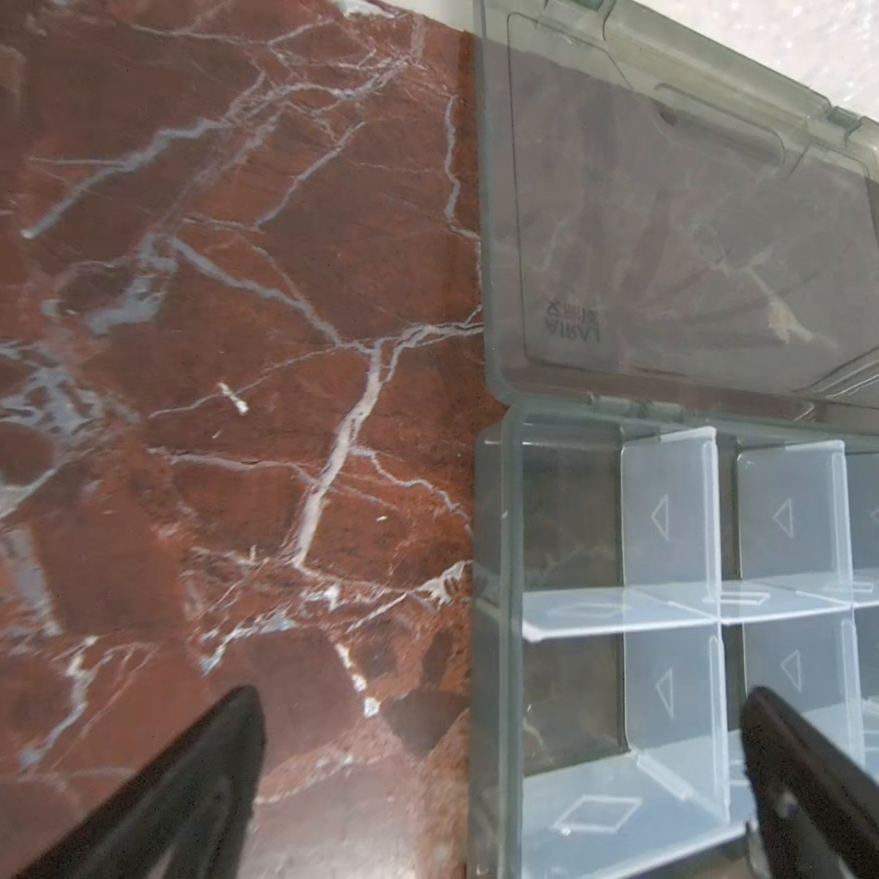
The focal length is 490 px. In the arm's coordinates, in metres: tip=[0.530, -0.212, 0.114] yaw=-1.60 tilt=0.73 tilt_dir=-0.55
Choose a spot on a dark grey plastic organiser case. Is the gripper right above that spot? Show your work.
Dark grey plastic organiser case: at (737, 507)
Going straight down, the gripper lands at: (394, 624)
Offset right in the image ≈ 0.173 m
Offset up in the image ≈ 0.040 m
Image right, in the arm's axes = (cos(yaw), sin(yaw)) = (cos(-1.60), sin(-1.60)) = (-0.029, -1.000)
Image up, in the arm's axes = (-sin(yaw), cos(yaw)) = (1.000, -0.029)
Move = offset right × image right + offset up × image up = 0.173 × (-0.029, -1.000) + 0.040 × (1.000, -0.029) = (0.035, -0.174) m
New position = tip + move = (0.530, -0.212) + (0.035, -0.174) = (0.565, -0.386) m
Distance to move = √(0.035² + (-0.174)²) = 0.177 m
Lined up (within 0.02 m)? 0.177 ≥ 0.02, so no
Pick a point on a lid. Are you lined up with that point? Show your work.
Lid: at (708, 269)
Going straight down, the gripper lands at: (394, 624)
Offset right in the image ≈ 0.160 m
Offset up in the image ≈ 0.158 m
Image right, in the arm's axes = (cos(yaw), sin(yaw)) = (cos(-1.60), sin(-1.60)) = (-0.029, -1.000)
Image up, in the arm's axes = (-sin(yaw), cos(yaw)) = (1.000, -0.029)
Move = offset right × image right + offset up × image up = 0.160 × (-0.029, -1.000) + 0.158 × (1.000, -0.029) = (0.153, -0.165) m
New position = tip + move = (0.530, -0.212) + (0.153, -0.165) = (0.683, -0.377) m
Distance to move = √(0.153² + (-0.165)²) = 0.225 m
Lined up (within 0.02 m)? 0.225 ≥ 0.02, so no
